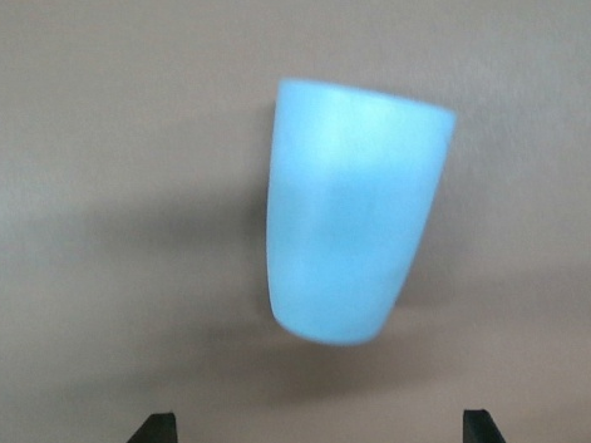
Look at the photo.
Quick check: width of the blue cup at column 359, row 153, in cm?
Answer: about 6.7 cm
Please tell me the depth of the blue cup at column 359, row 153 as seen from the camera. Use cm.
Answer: about 18.4 cm
